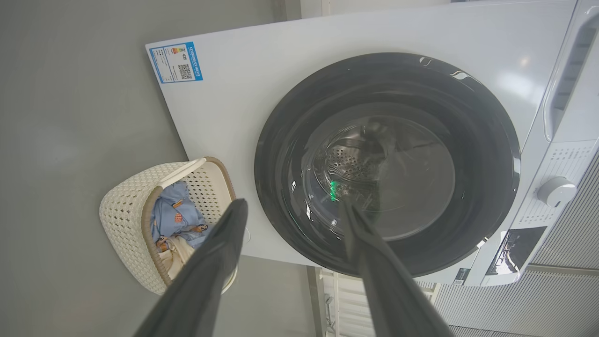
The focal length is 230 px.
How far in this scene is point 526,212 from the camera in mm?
415

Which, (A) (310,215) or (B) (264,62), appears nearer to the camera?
(B) (264,62)

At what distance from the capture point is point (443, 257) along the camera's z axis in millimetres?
461

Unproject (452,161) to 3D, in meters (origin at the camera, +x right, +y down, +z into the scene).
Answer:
(0.273, -0.005, 0.402)

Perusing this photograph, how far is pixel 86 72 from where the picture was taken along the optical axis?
1.194 feet

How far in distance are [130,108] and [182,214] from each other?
9.20 inches

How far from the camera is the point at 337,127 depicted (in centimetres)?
44.1

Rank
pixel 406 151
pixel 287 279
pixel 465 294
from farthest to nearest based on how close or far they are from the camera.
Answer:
pixel 465 294, pixel 287 279, pixel 406 151

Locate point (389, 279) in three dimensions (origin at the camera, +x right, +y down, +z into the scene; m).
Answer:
(0.028, 0.035, 0.070)

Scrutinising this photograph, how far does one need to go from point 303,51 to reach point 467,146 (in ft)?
1.009

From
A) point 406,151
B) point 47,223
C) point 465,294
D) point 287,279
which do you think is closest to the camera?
point 47,223

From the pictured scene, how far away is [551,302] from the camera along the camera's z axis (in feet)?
5.526

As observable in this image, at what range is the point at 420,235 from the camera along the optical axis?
48.1 centimetres

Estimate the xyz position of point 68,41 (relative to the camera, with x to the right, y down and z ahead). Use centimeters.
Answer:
(-35.5, -19.0, 33.6)

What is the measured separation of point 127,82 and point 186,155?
20.7cm

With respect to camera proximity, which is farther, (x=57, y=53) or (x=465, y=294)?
(x=465, y=294)

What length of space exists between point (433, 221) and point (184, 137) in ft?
1.861

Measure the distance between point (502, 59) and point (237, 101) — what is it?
428 millimetres

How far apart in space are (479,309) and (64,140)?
2.792 meters

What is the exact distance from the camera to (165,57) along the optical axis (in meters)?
0.433

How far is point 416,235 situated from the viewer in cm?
48.5

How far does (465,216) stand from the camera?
0.420 m

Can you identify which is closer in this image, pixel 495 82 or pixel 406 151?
pixel 495 82
